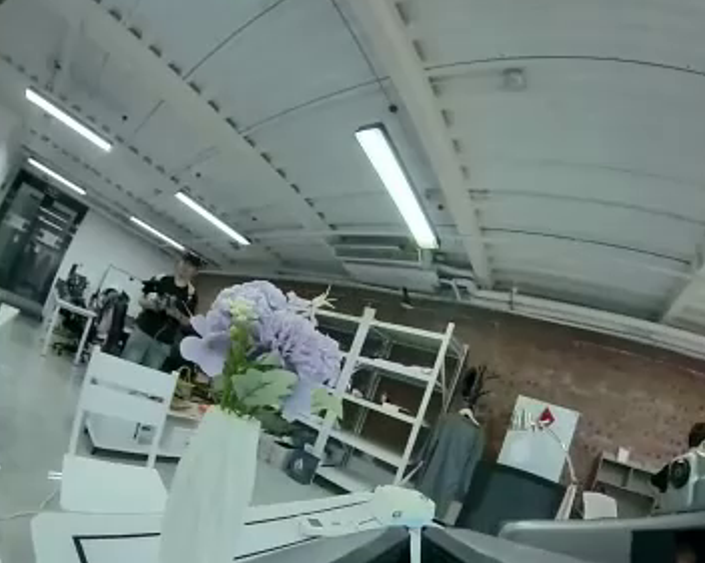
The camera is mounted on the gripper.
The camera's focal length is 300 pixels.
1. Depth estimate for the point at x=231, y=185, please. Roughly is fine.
4.0 meters from the camera.
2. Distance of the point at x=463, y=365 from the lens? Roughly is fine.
I'd estimate 3.0 meters.
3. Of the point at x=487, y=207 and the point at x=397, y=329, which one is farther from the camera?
The point at x=397, y=329 is farther.
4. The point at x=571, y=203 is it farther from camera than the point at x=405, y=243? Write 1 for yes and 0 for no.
0
